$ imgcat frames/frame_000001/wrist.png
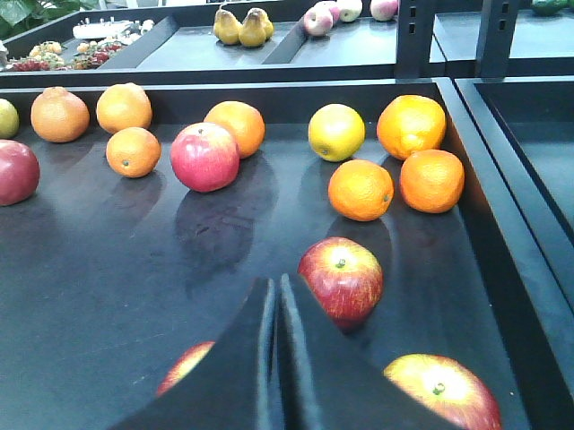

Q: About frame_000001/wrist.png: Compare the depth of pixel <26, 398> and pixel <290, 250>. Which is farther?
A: Pixel <290, 250>.
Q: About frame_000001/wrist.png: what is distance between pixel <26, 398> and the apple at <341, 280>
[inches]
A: 11.0 inches.
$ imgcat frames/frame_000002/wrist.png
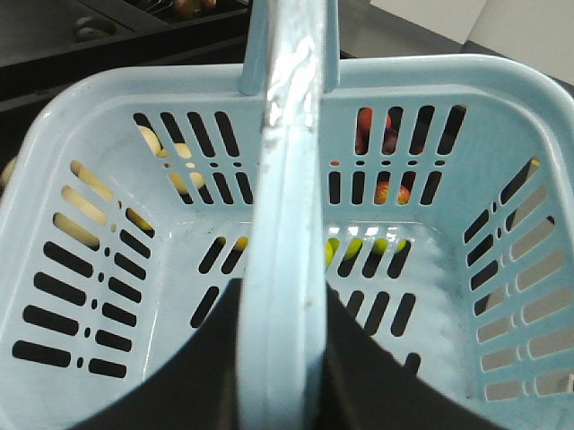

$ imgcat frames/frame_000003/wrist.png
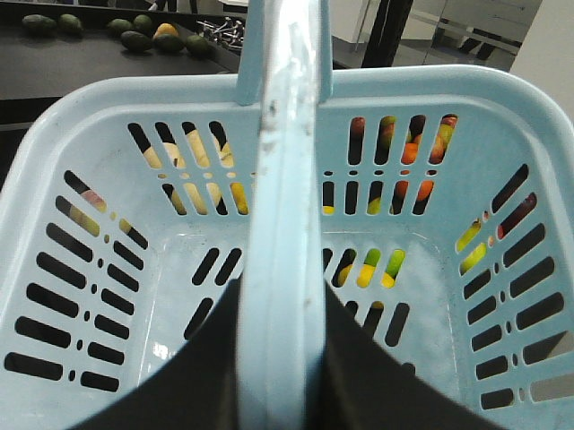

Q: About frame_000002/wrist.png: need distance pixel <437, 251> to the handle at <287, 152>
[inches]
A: 11.0 inches.
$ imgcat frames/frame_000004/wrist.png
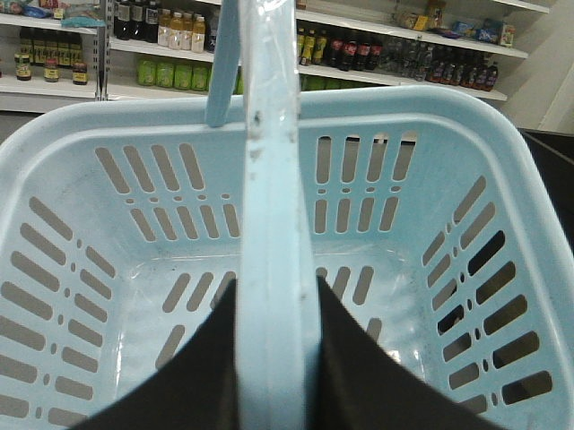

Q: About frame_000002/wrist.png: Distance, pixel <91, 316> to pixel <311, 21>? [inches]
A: 9.1 inches.
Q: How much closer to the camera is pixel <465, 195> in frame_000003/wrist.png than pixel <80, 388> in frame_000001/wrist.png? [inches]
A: 4.2 inches.
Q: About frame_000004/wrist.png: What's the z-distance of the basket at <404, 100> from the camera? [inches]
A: 9.5 inches.
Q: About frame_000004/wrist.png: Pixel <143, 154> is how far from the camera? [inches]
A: 10.5 inches.
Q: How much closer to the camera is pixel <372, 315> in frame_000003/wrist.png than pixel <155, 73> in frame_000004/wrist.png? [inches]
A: 87.8 inches.
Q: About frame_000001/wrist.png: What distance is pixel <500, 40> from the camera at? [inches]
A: 27.4 inches.
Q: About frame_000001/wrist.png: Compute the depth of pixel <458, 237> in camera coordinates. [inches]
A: 19.6 inches.
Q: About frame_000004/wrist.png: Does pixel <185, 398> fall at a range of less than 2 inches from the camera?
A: Nope.
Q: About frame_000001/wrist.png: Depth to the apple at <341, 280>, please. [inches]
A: 14.0 inches.
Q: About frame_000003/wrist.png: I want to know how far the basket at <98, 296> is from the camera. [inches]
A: 11.0 inches.
